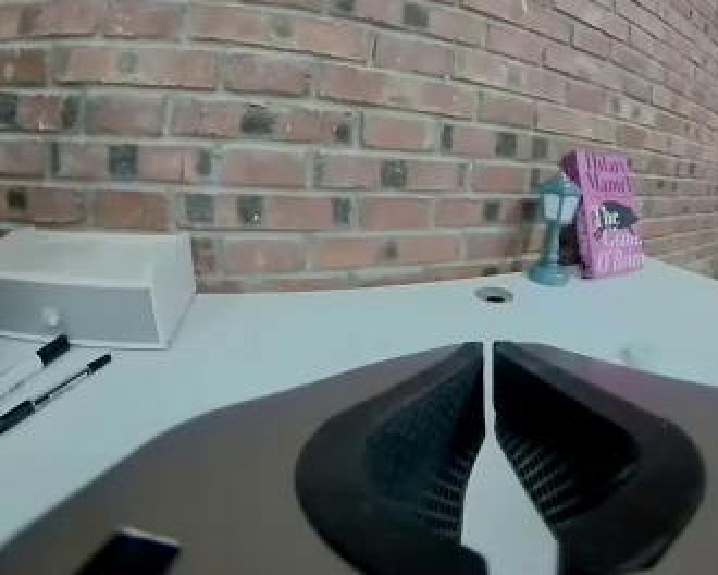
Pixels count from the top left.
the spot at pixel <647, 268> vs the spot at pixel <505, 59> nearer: the spot at pixel <505, 59>
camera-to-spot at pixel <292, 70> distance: 37.7 centimetres
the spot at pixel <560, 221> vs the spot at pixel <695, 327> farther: the spot at pixel <560, 221>
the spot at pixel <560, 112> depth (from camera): 45.0 centimetres
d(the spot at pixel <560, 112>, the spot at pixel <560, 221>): 21.7 centimetres
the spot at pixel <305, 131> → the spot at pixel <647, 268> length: 69.3 centimetres
